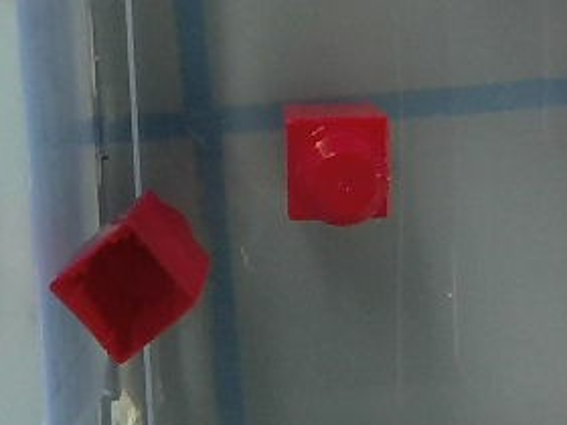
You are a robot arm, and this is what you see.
> depth of the spot at pixel x=414, y=96
0.317 meters.
> Need depth of the spot at pixel x=355, y=9 from the camera.
0.310 meters.
> The spot at pixel x=225, y=383 and the spot at pixel x=414, y=96: distance?
0.120 meters.
> The spot at pixel x=304, y=266 is how far from the camera?
0.329 meters.
> Find which of the spot at pixel x=369, y=124 and the spot at pixel x=369, y=79 lies farther from the camera.
The spot at pixel x=369, y=79.
